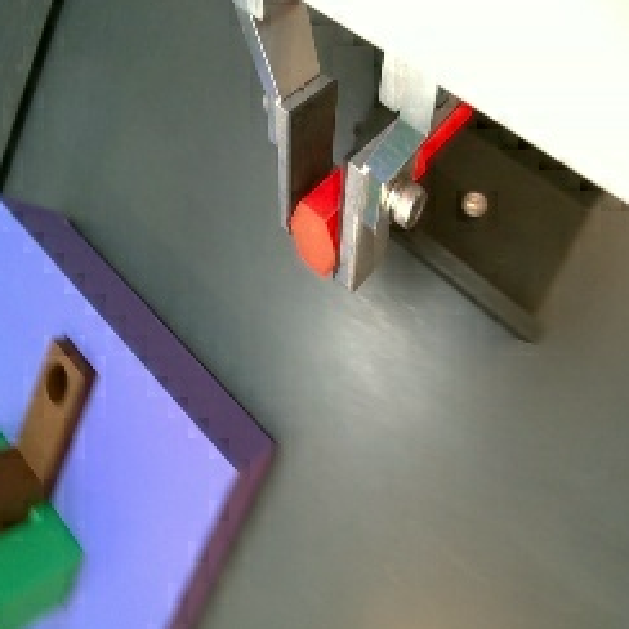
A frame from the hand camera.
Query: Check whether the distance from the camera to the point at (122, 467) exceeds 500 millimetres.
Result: no
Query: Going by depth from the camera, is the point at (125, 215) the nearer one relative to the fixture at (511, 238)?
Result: no
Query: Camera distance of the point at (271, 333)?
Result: 261 millimetres
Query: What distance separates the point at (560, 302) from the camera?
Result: 209 millimetres
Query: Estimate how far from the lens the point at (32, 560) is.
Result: 219 millimetres
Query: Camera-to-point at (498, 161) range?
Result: 213 millimetres
